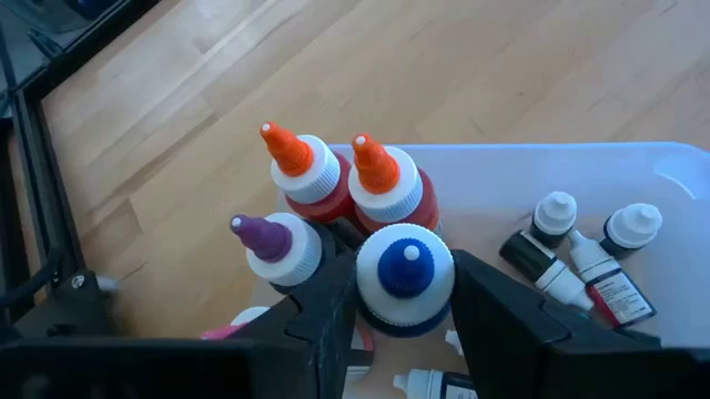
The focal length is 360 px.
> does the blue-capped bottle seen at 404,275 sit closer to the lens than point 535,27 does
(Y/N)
Y.
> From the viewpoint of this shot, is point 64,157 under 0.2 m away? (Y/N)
N.
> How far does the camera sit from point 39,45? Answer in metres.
Approximately 0.431 m.
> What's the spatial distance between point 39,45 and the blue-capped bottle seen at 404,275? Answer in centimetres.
56.4 cm
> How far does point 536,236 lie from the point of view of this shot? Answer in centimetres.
Maybe 18.8 cm.
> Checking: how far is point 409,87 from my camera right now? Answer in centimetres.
Close to 27.3 cm.
